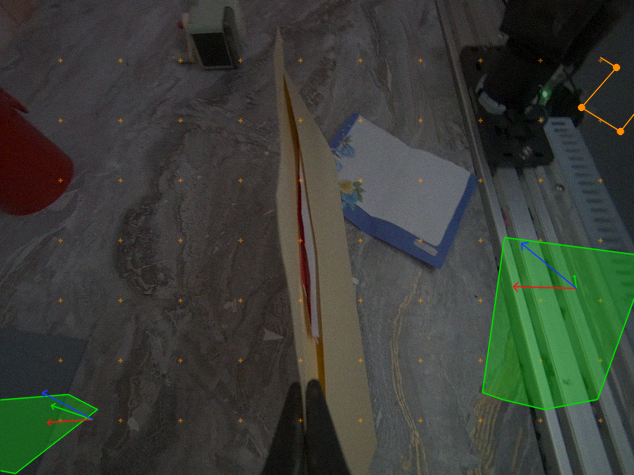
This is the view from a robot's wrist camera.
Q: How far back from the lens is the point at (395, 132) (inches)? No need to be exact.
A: 13 inches
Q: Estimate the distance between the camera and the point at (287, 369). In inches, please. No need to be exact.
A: 9 inches
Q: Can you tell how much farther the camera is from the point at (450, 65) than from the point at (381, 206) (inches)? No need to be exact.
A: 4 inches
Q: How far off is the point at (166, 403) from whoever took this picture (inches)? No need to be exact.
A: 9 inches
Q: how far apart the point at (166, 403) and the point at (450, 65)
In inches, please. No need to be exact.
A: 20 inches
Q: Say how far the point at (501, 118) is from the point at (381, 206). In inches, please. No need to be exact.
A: 8 inches
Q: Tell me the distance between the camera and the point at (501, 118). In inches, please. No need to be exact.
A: 13 inches
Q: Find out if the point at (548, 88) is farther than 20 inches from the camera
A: No
